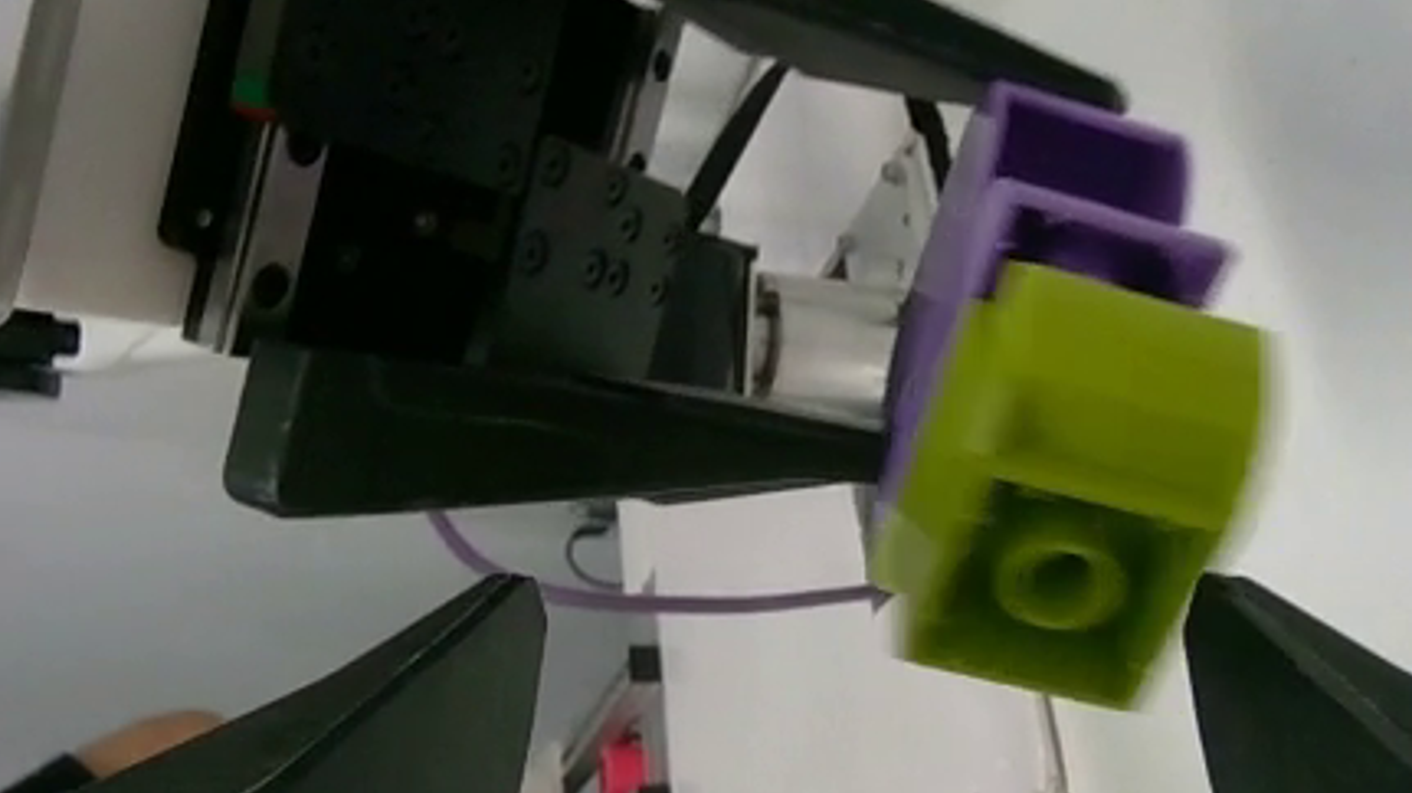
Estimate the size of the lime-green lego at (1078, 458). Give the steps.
Physical size ≈ 5.0 cm
Opposite edges: (1005, 680), (1134, 292)
Size in pixels = sqrt((1134 - 1005)^2 + (680 - 292)^2) = 409 px
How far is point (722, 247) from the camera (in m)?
0.560
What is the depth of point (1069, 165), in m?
0.199
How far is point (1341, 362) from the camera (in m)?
0.371
